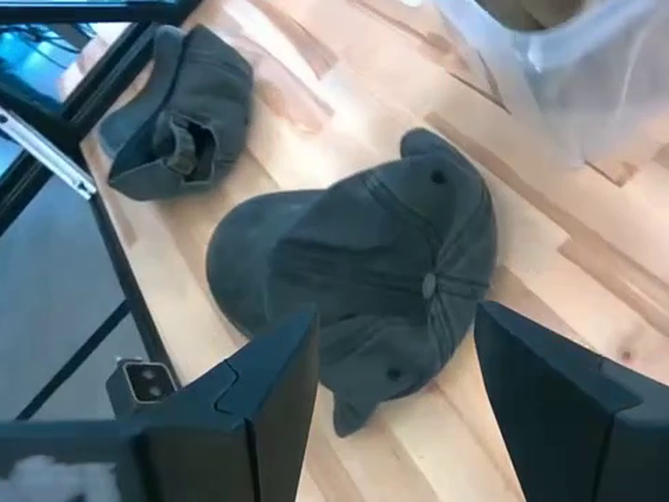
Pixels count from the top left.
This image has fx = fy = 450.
### How much more distant from the viewpoint is the spot at pixel (204, 246) than the spot at pixel (427, 267)?
around 181 mm

### How much more distant from the viewpoint is the spot at pixel (312, 180) than the spot at pixel (512, 161)?
around 94 mm

### How much more distant from the viewpoint is the spot at pixel (205, 138) than the spot at pixel (495, 222)?
around 158 mm

### Where along the depth axis is the spot at pixel (581, 181), counting from the camera?
around 297 mm

### In the actual world, the spot at pixel (512, 161) is how far from the spot at pixel (204, 246)?
around 304 mm

### The spot at pixel (205, 138) and the spot at pixel (581, 181): distance?
around 340 mm

